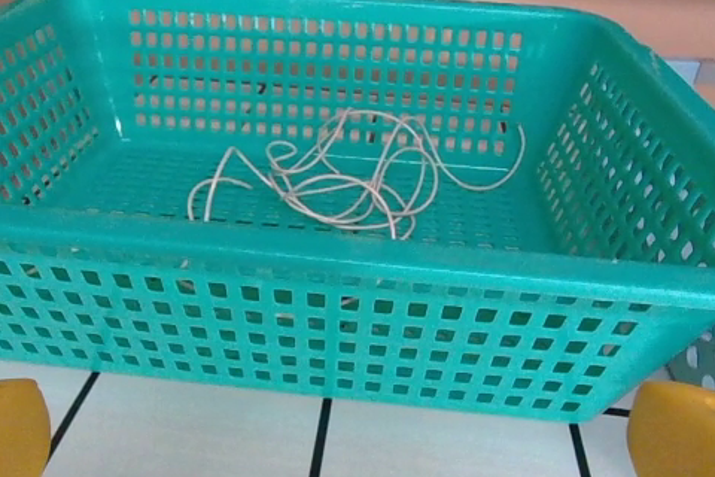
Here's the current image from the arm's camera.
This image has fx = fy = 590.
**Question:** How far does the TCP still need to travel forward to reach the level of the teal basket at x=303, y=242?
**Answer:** Close to 6.9 centimetres.

